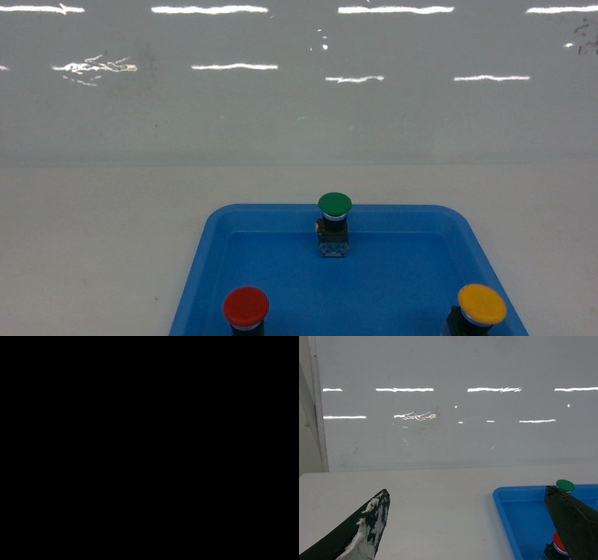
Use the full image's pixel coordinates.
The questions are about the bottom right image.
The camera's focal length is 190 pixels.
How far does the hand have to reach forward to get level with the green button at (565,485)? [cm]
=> Around 24.3 cm forward.
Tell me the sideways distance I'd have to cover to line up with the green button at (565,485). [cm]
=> Roughly 24.1 cm right.
